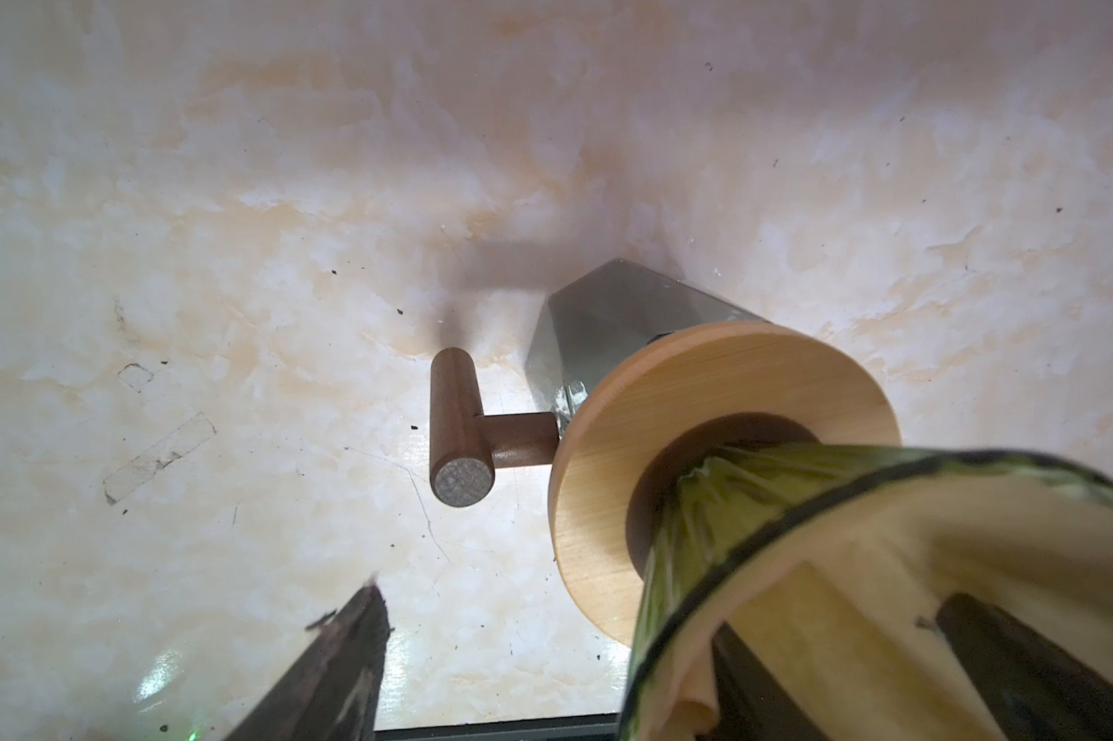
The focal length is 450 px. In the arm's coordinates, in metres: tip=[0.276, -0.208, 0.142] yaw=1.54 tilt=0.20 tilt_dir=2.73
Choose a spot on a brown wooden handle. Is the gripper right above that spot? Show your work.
Brown wooden handle: at (476, 442)
Where the gripper would land: (497, 390)
Offset right in the image ≈ -0.008 m
Offset up in the image ≈ 0.016 m, after correcting for the viewing angle (in raw pixels, the point is below the landing spot)
Image right, in the arm's axes = (cos(yaw), sin(yaw)) = (cos(1.54), sin(1.54)) = (0.031, 1.000)
Image up, in the arm's axes = (-sin(yaw), cos(yaw)) = (-1.000, 0.031)
Move = offset right × image right + offset up × image up = -0.008 × (0.031, 1.000) + 0.016 × (-1.000, 0.031) = (-0.016, -0.008) m
Goal = tip + move = (0.276, -0.208) + (-0.016, -0.008) = (0.260, -0.216) m
Length of the move = √((-0.016)² + (-0.008)²) = 0.018 m
Lined up (within 0.02 m)? 0.018 < 0.02, so yes
